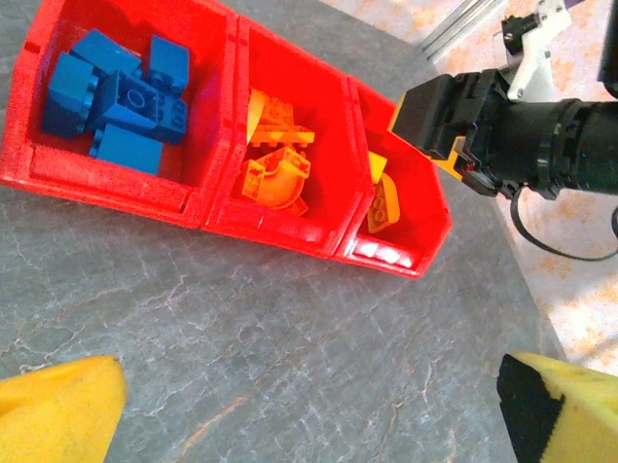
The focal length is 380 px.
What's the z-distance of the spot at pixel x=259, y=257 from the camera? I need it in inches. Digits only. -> 13.0
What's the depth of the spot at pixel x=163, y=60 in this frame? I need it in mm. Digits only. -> 307
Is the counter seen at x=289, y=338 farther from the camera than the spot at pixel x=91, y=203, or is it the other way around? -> counter seen at x=289, y=338
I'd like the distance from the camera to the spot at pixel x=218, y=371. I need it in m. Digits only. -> 0.269
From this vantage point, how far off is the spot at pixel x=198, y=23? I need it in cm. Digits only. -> 31.3
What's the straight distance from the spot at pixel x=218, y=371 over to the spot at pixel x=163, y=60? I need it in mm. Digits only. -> 247
